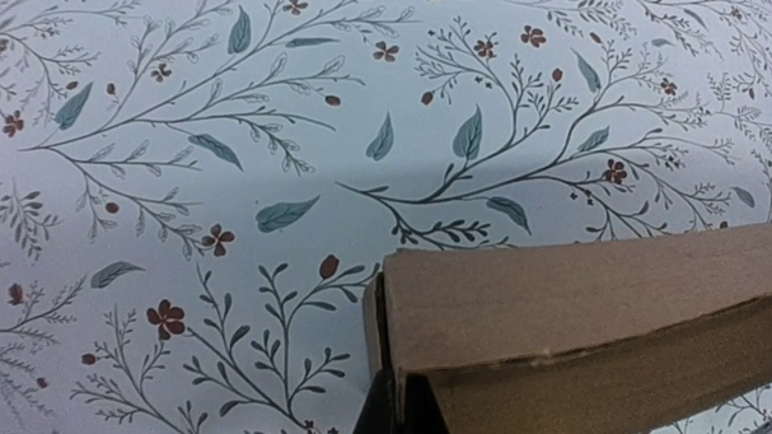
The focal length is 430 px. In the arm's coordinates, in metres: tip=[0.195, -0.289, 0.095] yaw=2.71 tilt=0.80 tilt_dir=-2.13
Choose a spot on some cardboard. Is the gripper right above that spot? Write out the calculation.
Cardboard: pixel (553, 350)
Spot straight below the gripper: (374, 360)
Offset right in the picture: about 0.024 m
Offset up in the picture: about 0.010 m
Picture right, in the arm's axes = (cos(yaw), sin(yaw)) = (cos(2.71), sin(2.71)) = (-0.908, 0.418)
Picture up, in the arm's axes = (-sin(yaw), cos(yaw)) = (-0.418, -0.908)
Move = offset right * picture right + offset up * picture up = 0.024 * (-0.908, 0.418) + 0.010 * (-0.418, -0.908) = (-0.026, 0.001) m
Goal = tip + move = (0.195, -0.289) + (-0.026, 0.001) = (0.169, -0.288) m
Length of the move = sqrt((-0.026)^2 + 0.001^2) = 0.026 m
Lined up (within 0.02 m)? 0.026 >= 0.02, so no
